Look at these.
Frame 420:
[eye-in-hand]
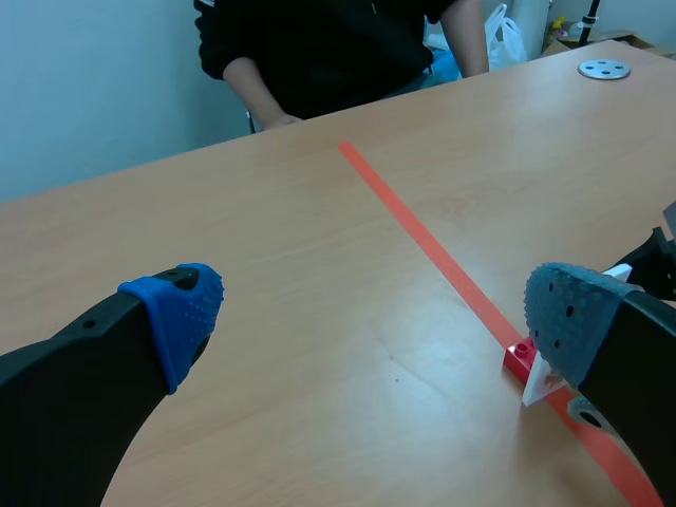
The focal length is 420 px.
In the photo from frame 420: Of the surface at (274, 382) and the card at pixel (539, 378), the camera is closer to the card at pixel (539, 378).
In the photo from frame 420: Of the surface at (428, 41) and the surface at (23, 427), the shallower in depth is the surface at (23, 427).
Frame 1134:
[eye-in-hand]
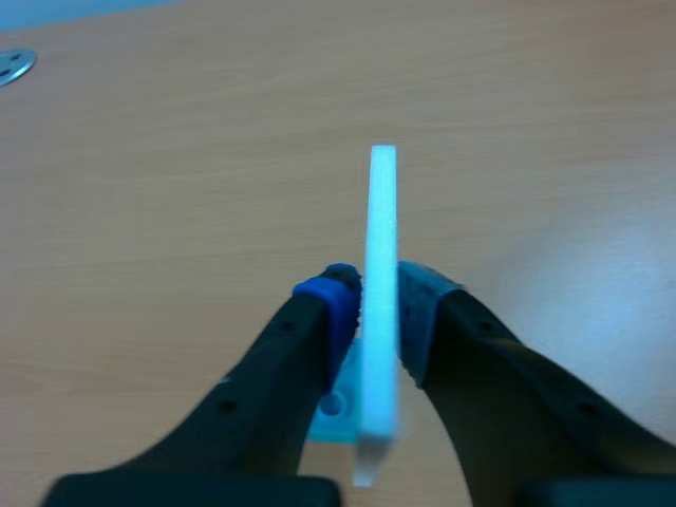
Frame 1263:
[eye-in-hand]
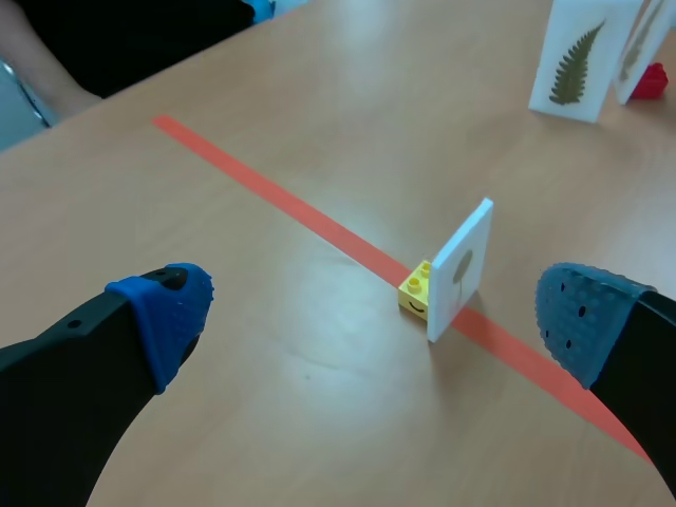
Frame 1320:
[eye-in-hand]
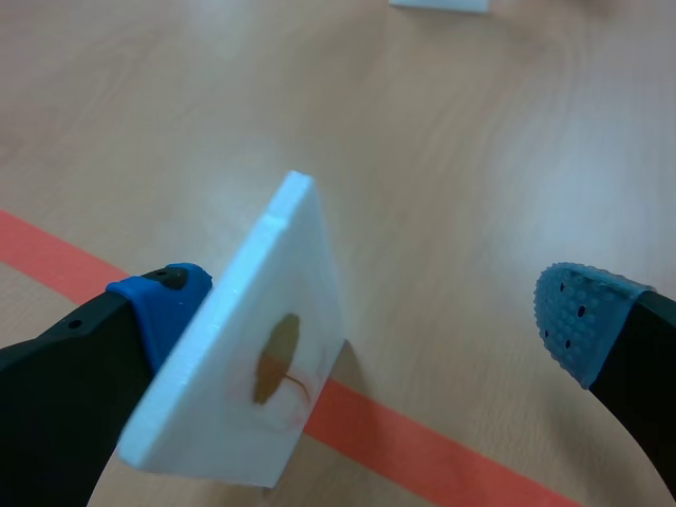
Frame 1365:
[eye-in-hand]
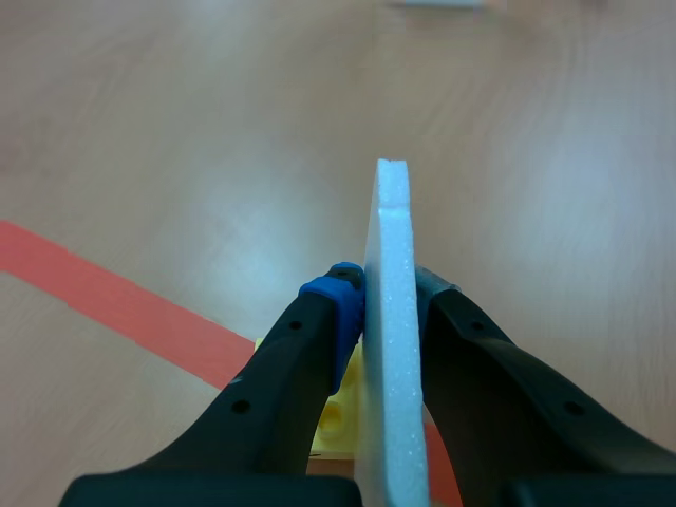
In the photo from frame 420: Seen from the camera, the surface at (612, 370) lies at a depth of 9cm.
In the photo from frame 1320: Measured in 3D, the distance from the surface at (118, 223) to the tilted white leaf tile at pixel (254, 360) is 14cm.
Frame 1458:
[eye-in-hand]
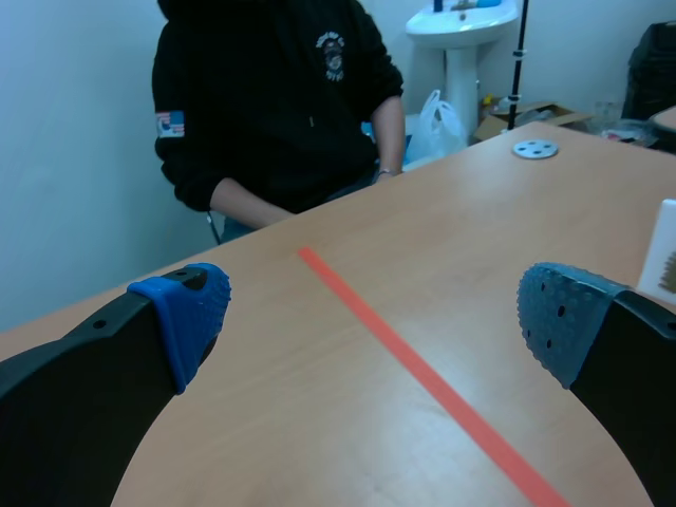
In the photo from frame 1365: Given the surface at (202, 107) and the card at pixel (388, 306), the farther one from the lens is the surface at (202, 107).
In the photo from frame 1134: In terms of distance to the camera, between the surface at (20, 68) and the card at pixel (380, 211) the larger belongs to the surface at (20, 68).
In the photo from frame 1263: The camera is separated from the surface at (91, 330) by 7cm.
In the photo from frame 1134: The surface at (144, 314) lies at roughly 21cm from the camera.
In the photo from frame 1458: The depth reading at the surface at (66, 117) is 78cm.
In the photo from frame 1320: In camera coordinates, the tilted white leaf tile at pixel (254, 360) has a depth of 8cm.
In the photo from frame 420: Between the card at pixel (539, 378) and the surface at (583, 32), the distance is 169cm.
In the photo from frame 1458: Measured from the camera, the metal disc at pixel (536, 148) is 74cm away.
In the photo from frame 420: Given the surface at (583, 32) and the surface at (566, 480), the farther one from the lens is the surface at (583, 32).
